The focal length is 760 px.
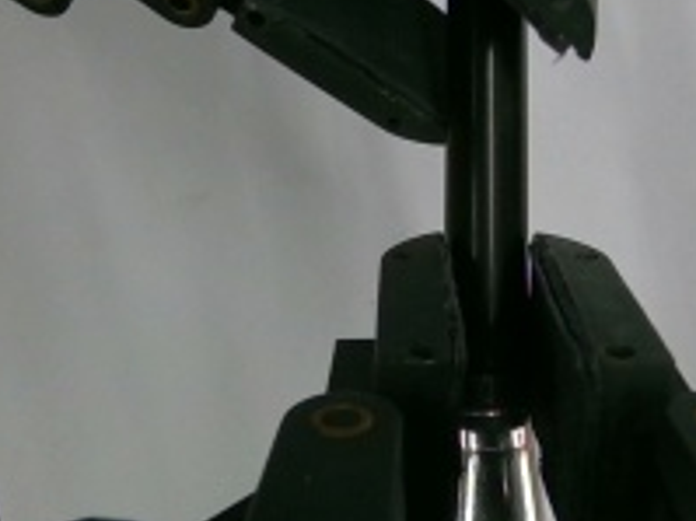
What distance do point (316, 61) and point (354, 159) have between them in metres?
0.10

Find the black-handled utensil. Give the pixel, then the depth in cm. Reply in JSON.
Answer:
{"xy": [487, 162], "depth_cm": 8.7}

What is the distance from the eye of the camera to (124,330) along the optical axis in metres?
0.20

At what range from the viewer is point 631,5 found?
0.618 ft

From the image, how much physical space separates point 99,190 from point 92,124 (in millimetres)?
17

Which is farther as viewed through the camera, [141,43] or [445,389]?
[141,43]

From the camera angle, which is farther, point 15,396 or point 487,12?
point 15,396

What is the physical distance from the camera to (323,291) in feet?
0.65

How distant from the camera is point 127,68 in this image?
202mm

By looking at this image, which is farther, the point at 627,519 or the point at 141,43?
the point at 141,43

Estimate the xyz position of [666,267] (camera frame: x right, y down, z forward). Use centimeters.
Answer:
(8.3, 0.2, 19.0)

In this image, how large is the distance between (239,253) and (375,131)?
0.05m

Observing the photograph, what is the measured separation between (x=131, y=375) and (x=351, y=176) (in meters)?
0.08

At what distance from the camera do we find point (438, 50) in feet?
0.33

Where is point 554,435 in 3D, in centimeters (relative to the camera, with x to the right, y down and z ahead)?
(2.2, 1.8, 7.8)

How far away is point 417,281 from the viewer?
8.4 cm

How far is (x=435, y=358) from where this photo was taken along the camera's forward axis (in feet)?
0.23

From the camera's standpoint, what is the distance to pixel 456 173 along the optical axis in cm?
9.0
